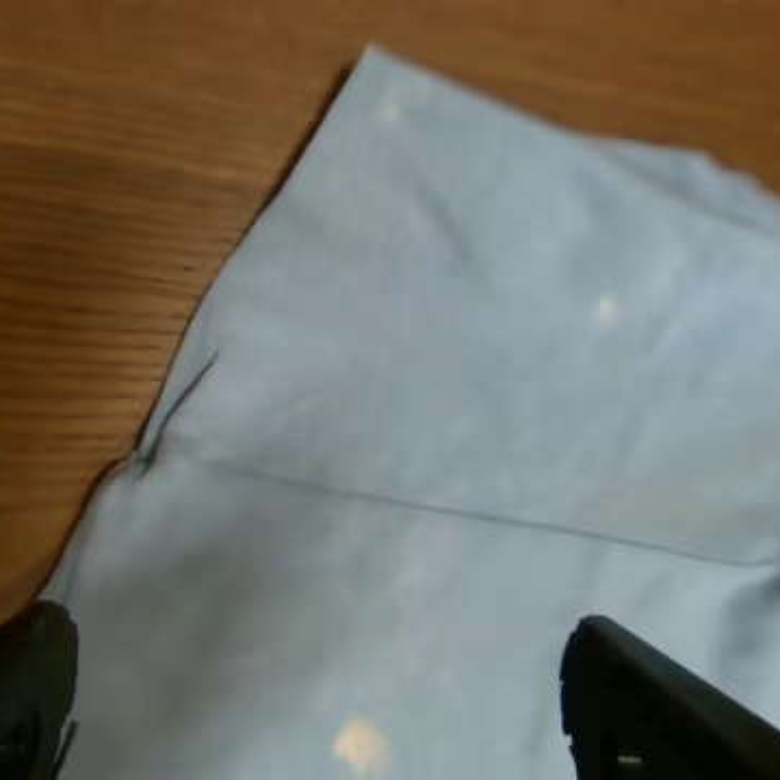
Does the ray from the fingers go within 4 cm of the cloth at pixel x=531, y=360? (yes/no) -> no
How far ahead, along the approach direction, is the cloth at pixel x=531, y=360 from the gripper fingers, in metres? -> Approximately 0.119 m.
